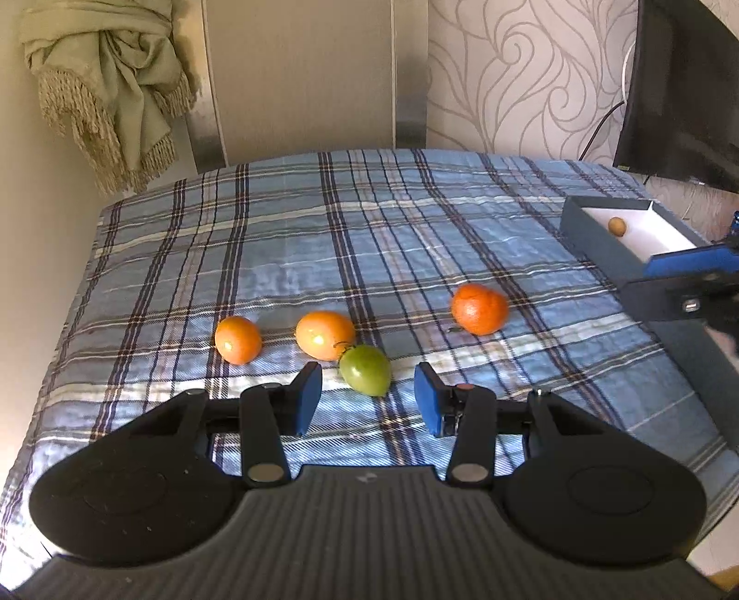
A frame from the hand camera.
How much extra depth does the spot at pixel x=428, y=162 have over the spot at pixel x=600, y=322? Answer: 203 mm.
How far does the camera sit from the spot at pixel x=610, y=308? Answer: 248 mm.
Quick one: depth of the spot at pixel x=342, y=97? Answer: 485 mm.
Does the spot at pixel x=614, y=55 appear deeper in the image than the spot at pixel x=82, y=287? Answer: Yep.
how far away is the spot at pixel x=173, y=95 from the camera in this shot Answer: 389 mm.
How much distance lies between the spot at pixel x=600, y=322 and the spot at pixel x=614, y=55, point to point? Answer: 702 mm.
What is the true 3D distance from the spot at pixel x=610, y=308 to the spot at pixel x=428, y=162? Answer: 299 mm.
